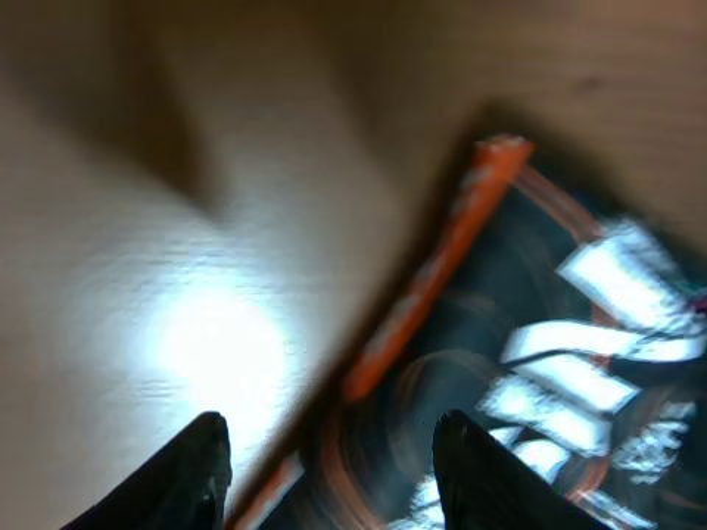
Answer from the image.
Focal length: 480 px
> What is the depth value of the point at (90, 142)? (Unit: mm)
110 millimetres.
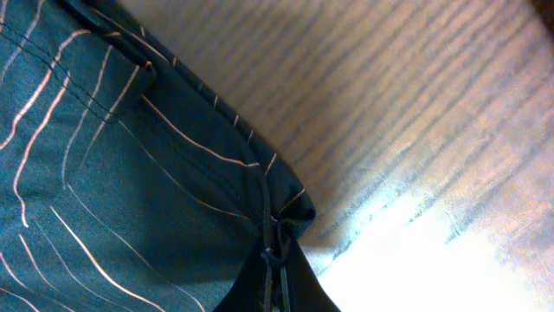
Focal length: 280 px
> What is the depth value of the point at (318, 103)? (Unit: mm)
91 millimetres.
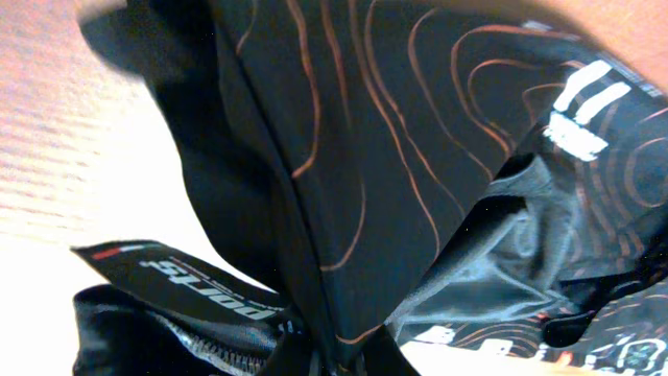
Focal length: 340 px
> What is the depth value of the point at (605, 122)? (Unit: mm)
163 millimetres.
